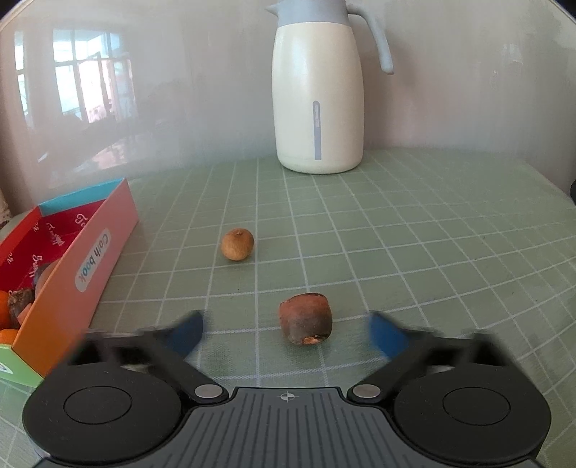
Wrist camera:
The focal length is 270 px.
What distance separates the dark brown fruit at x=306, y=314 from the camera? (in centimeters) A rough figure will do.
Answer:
The dark brown fruit at x=306, y=314 lies at roughly 14 cm from the camera.
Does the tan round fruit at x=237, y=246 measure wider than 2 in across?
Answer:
no
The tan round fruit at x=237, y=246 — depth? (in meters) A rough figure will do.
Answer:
The tan round fruit at x=237, y=246 has a depth from the camera of 0.21 m.
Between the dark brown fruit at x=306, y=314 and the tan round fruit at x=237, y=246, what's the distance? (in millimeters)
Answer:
The direct distance between the dark brown fruit at x=306, y=314 and the tan round fruit at x=237, y=246 works out to 94 mm.
